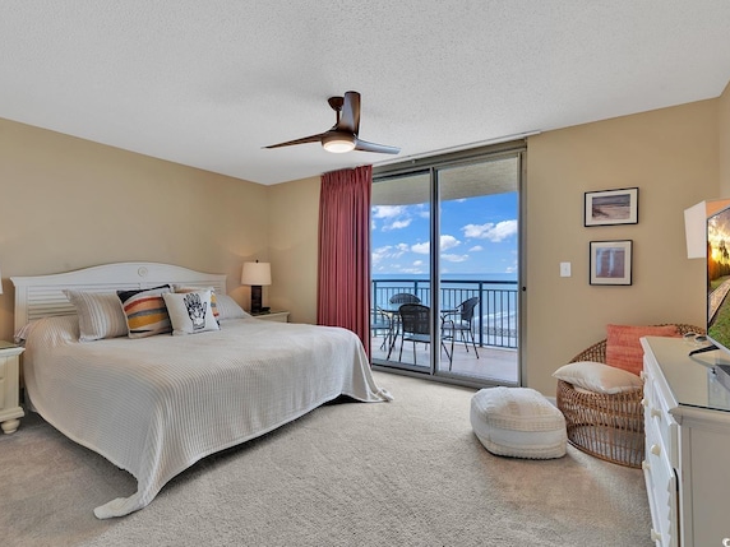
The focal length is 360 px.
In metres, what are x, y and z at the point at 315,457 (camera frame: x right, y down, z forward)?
(-0.31, 1.16, 2.27)

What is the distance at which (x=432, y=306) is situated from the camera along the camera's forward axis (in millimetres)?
3994

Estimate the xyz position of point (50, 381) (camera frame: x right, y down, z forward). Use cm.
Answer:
(-217, 75, 242)

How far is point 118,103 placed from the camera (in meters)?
2.61

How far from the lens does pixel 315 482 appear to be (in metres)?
1.99

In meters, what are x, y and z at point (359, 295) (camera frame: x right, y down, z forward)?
(-0.07, 0.26, 4.27)

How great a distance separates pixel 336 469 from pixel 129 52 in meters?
2.68

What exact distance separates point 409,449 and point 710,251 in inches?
75.3

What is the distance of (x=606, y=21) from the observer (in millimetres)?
1831

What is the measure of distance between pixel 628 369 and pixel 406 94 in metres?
2.48

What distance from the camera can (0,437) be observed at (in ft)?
8.01

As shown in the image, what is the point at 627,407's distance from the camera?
2.24 m

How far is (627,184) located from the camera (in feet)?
9.59

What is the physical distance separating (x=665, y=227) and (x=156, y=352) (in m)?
3.75

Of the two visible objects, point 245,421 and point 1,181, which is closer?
point 245,421

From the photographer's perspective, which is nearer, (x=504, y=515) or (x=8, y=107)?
(x=504, y=515)

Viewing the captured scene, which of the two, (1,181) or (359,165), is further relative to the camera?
(359,165)

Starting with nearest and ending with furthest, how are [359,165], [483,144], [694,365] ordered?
[694,365], [483,144], [359,165]

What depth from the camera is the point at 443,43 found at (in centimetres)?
199

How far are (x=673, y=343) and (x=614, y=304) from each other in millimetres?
1170

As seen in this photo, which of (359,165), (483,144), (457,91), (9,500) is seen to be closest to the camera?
(9,500)

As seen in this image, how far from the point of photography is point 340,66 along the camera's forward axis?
2.19m

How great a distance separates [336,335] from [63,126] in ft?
9.72
